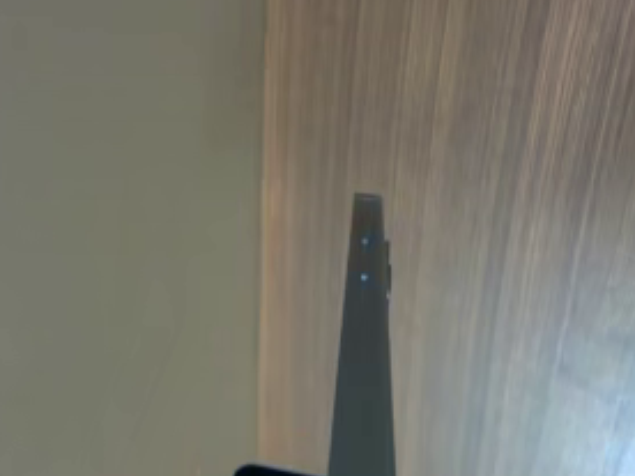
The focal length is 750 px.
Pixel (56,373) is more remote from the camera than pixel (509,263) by 10.2 cm.
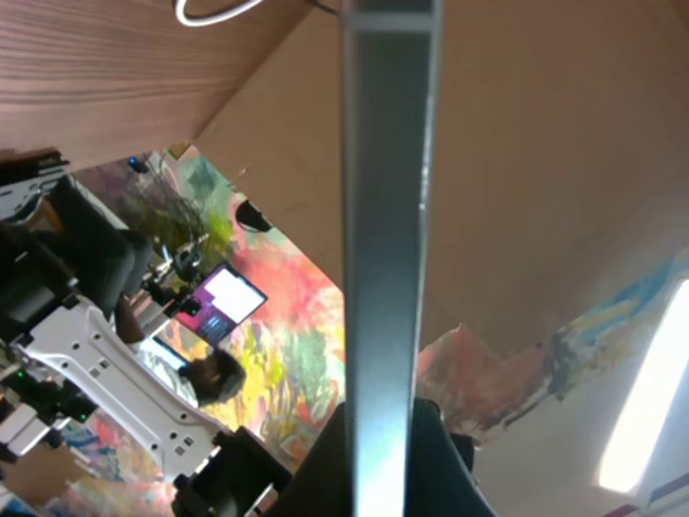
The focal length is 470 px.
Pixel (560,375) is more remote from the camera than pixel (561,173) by 184.2 cm.
